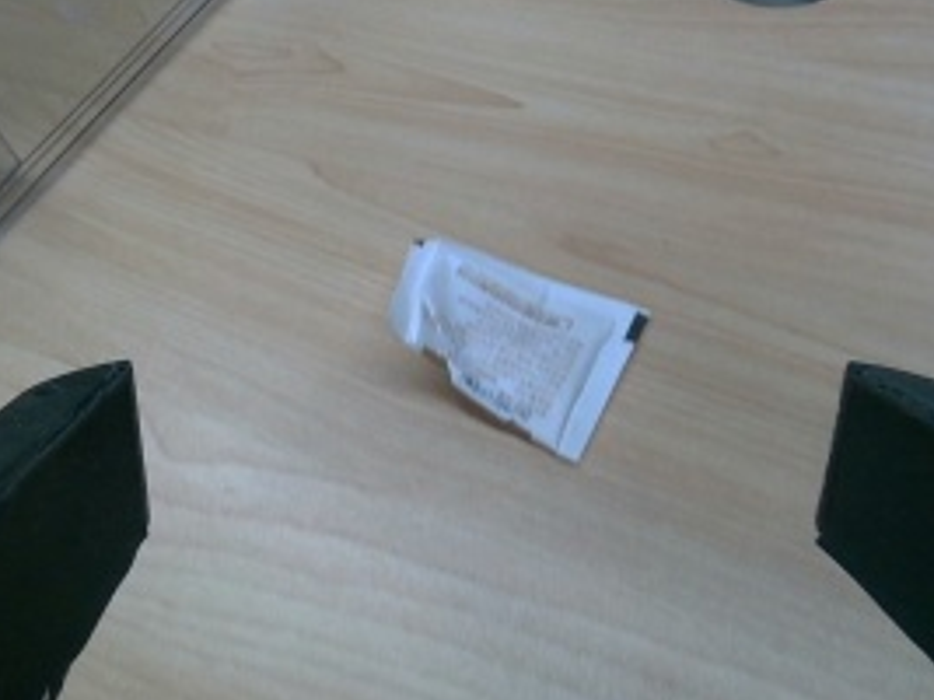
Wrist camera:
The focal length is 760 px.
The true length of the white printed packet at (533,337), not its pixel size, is 2.5 in.
